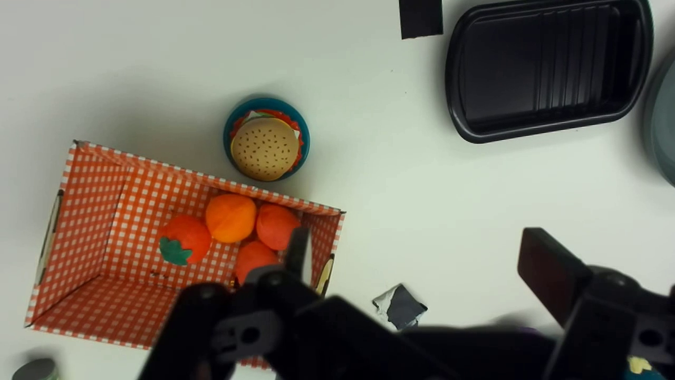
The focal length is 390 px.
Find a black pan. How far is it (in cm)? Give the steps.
Pixel: (501, 74)
Endpoints: (445, 79), (652, 50)
Size in pixels = sqrt((652 - 445)**2 + (79 - 50)**2) = 209 px
Actual size ~ 24.6 cm
Distance = focal length * actual size / size in pixels = 390 * 24.6 / 209 = 45.9 cm
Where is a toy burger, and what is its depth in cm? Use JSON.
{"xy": [264, 148], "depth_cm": 39.4}
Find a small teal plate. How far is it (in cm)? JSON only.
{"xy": [240, 110], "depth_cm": 43.8}
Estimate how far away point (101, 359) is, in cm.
52.9
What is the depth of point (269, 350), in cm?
11.6
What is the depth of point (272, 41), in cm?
43.2
